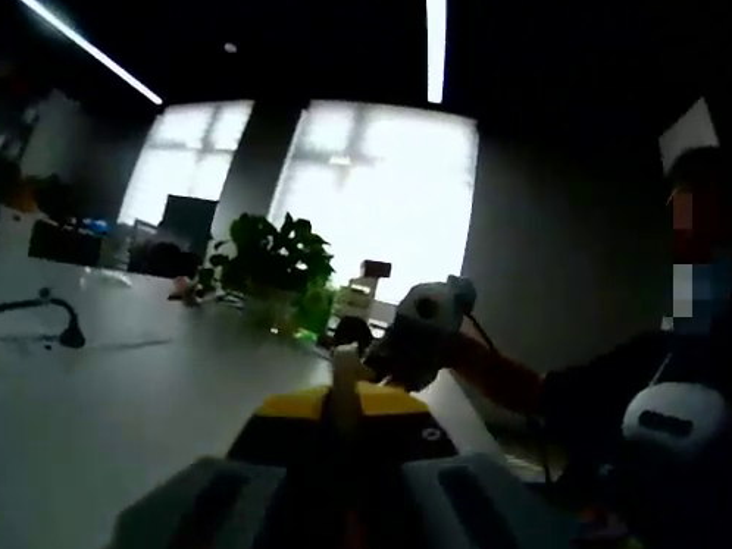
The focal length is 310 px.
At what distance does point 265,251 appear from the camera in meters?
0.929

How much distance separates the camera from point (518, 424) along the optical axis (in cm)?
214.7

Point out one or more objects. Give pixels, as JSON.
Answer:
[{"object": "lid", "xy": [344, 382]}]

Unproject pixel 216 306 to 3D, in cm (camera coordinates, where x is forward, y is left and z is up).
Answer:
(95.9, 50.6, -11.6)

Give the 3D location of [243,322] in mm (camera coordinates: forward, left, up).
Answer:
(862, 364, -149)

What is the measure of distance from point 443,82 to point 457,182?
868 millimetres

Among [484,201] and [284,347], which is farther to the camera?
[484,201]

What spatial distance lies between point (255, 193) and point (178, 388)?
8.878 ft

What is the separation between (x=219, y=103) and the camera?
9.756 feet

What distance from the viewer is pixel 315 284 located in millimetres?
955

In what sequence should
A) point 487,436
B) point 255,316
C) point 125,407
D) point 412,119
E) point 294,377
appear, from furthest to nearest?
point 412,119, point 255,316, point 294,377, point 487,436, point 125,407

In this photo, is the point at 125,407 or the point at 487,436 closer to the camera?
the point at 125,407

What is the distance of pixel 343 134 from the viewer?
8.863 feet

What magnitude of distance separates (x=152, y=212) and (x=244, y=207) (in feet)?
4.626

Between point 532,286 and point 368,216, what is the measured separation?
5.003ft

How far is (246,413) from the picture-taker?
329mm

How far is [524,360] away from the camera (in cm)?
221.5

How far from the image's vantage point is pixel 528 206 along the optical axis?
7.554 feet
